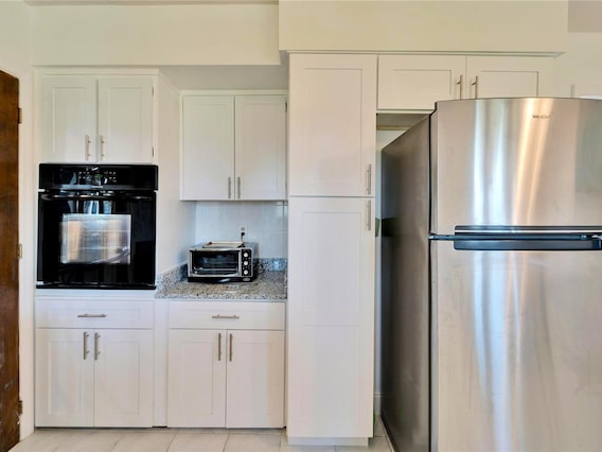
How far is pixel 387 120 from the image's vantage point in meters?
2.17

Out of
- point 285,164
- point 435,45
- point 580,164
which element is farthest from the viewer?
point 285,164

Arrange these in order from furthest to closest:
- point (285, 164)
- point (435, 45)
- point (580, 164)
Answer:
1. point (285, 164)
2. point (435, 45)
3. point (580, 164)

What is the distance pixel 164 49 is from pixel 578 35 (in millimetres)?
2679

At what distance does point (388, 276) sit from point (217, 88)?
1760mm

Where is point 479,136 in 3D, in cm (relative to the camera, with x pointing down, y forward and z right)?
(-37, 140, 75)

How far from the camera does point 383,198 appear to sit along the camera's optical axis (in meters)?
2.28

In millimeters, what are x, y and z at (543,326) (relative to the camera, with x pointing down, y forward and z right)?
(418, 1398, 1011)

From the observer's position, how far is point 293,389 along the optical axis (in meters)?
1.93

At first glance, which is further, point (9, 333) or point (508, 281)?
point (9, 333)

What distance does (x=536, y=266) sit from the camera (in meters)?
1.39

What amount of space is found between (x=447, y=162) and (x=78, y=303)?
87.7 inches

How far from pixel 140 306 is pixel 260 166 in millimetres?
1226

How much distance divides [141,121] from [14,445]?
6.69ft

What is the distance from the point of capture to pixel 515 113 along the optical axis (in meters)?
1.38

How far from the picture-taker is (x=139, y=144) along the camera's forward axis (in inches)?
83.2

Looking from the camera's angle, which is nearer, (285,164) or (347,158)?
(347,158)

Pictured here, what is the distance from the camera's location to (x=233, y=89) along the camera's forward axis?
2.44 meters

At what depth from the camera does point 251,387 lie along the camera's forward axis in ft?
6.83

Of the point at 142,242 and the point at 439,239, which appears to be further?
the point at 142,242

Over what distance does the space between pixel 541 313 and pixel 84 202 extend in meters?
2.49

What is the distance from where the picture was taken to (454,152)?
1.42 meters

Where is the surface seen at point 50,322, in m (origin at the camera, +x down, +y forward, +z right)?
(0.59, 2.09, -1.54)
